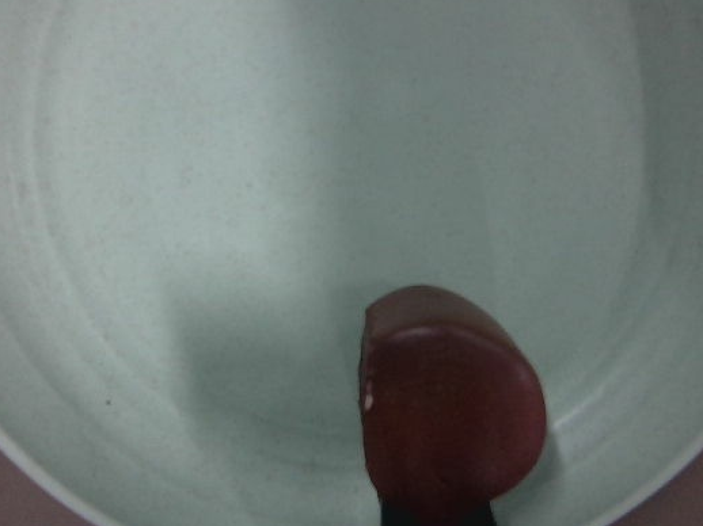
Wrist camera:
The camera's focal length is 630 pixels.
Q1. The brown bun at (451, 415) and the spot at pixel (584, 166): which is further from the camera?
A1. the spot at pixel (584, 166)

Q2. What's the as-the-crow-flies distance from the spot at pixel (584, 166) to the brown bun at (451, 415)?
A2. 2.8 inches

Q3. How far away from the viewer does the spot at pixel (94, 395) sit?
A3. 6.2 inches

